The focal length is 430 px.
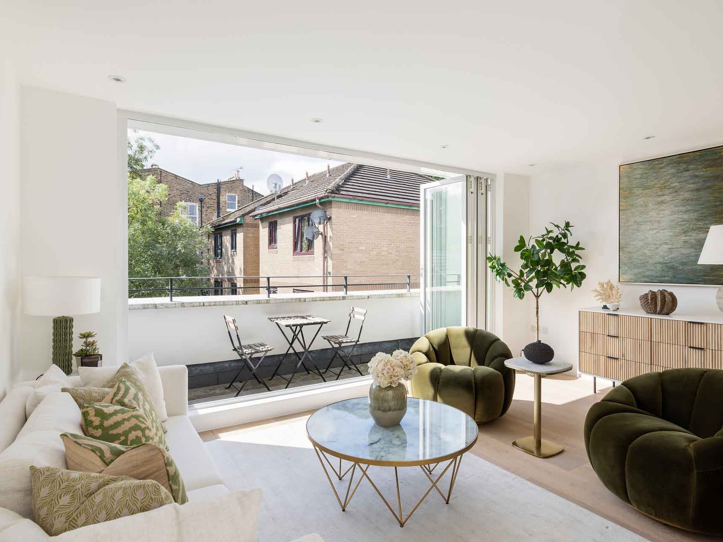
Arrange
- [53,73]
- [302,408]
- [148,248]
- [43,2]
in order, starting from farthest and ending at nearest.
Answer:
1. [148,248]
2. [302,408]
3. [53,73]
4. [43,2]

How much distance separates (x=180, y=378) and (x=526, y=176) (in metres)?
4.80

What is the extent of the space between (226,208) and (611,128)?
36.0 ft

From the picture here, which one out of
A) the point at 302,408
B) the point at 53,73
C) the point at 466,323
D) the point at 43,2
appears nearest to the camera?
the point at 43,2

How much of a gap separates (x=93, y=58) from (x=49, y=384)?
1.77 metres

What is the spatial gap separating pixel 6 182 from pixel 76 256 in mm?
653

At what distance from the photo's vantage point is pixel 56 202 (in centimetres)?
293

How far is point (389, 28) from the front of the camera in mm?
2148

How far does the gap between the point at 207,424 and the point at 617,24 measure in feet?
12.3

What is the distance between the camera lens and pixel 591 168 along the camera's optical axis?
494 centimetres

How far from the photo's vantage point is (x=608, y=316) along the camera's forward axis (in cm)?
428

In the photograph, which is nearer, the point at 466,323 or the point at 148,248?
the point at 466,323

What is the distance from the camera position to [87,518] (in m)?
1.06

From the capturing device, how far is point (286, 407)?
3840 millimetres

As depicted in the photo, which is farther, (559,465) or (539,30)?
(559,465)

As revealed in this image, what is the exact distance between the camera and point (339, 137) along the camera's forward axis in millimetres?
3935

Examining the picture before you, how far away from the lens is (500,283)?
5.53 meters

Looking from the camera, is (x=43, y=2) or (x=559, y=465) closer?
(x=43, y=2)

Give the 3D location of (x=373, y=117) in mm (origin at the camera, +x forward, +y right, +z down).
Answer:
(3395, 98, -1206)

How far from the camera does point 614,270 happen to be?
185 inches

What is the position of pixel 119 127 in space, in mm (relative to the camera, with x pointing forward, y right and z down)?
(3219, -1770, -1050)

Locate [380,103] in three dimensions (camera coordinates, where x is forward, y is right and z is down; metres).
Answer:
(3.11, 0.14, -1.20)

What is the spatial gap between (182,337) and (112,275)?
193 centimetres
